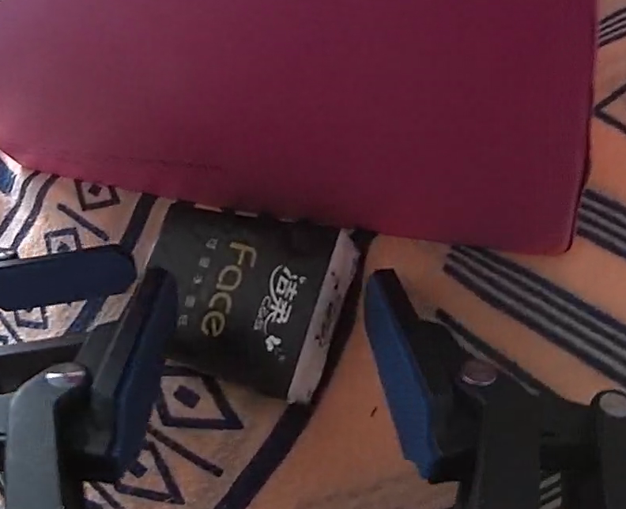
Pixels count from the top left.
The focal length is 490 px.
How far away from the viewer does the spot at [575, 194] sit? 88 mm.
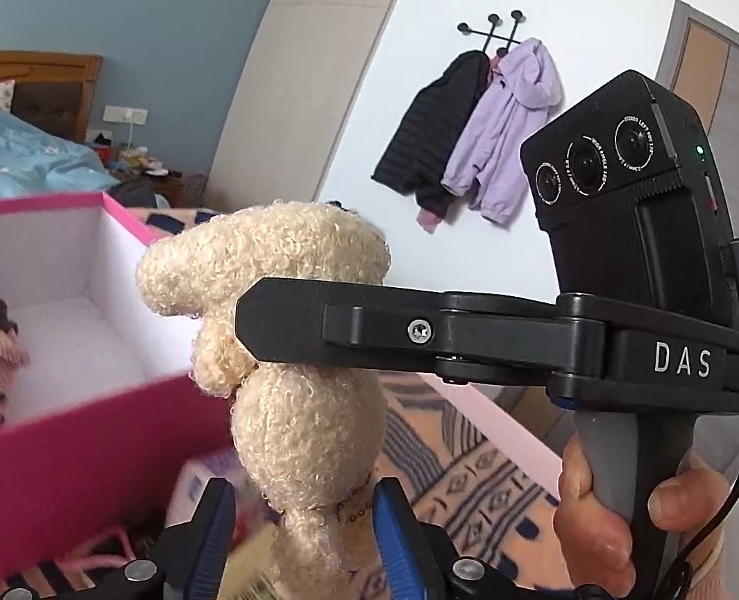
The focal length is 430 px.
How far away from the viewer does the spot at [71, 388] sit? 246 mm.
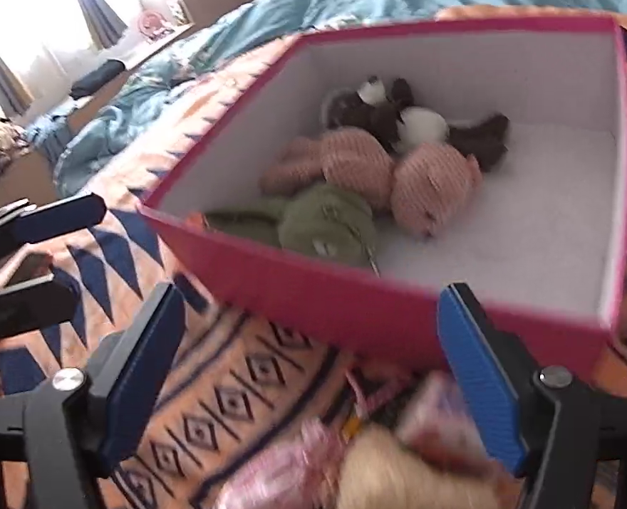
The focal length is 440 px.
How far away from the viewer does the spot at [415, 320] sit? 186 mm.
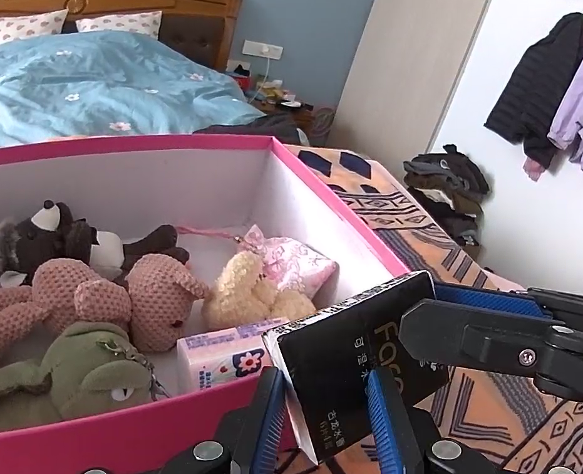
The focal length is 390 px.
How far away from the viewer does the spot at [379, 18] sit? 2079 mm.
